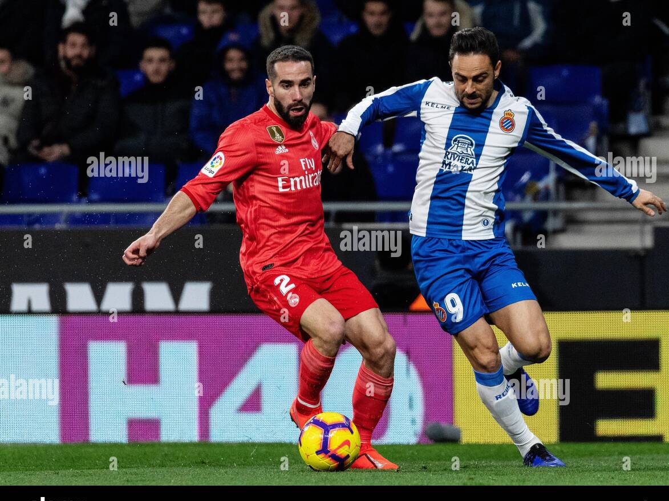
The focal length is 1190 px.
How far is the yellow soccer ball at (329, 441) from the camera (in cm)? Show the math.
Edge pixels: (297, 443), (361, 443)
True size ≈ 30.5 cm
Size in the image = 361 - 297 = 64 px
Distance = focal length · true size / size in the image = 1190 · 30.5 / 64 = 567.1 cm
